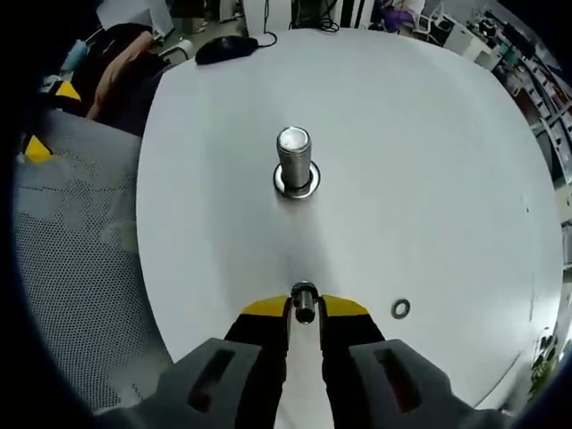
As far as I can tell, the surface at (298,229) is 157 mm from the camera.
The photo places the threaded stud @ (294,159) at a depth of 104 mm.
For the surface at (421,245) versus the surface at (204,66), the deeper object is the surface at (204,66).
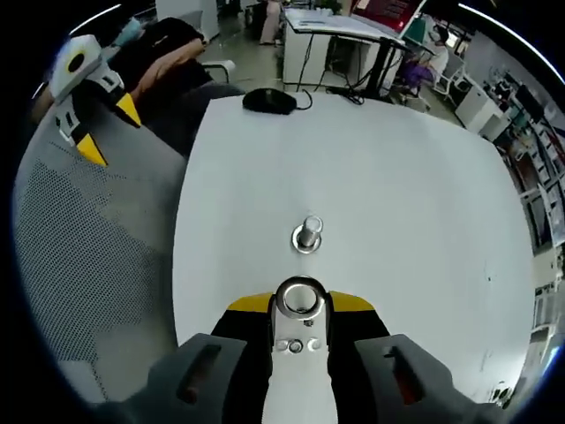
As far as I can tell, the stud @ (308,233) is 184 mm from the camera.
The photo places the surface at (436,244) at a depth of 254 mm.
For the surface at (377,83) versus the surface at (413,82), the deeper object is the surface at (413,82).
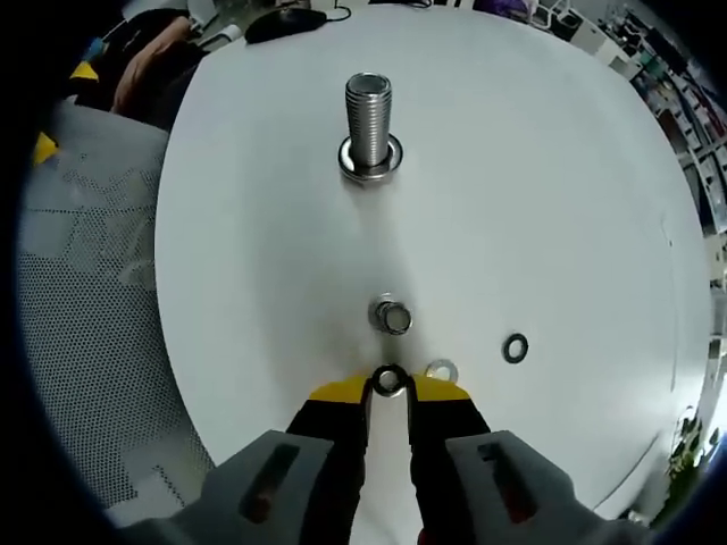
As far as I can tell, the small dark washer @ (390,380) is 125 mm from the camera.
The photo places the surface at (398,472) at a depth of 123 mm.
